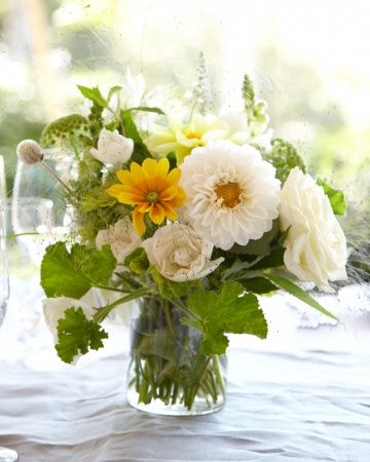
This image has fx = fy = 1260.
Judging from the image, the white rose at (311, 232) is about 0.13 m long.
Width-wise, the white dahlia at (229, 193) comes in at 0.10 m.
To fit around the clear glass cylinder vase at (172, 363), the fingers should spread 0.11 m.
